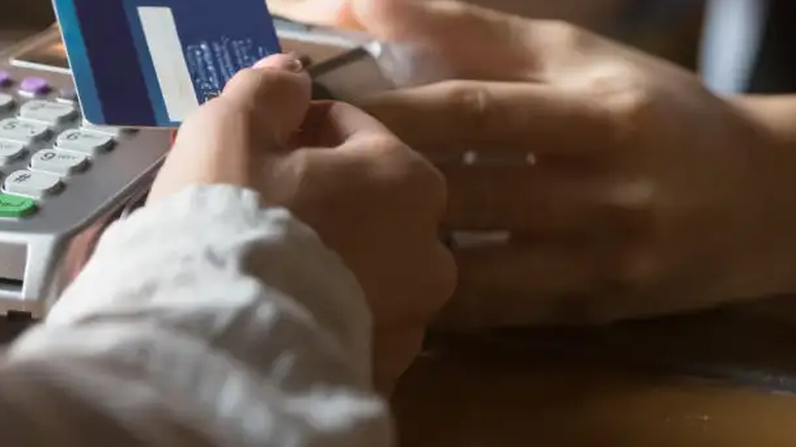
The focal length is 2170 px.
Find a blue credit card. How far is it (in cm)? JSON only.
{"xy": [157, 32], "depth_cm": 65.2}
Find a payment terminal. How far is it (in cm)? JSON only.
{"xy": [7, 191], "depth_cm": 59.8}
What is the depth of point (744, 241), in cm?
72.1
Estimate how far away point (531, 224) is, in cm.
70.5
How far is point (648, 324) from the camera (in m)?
0.704
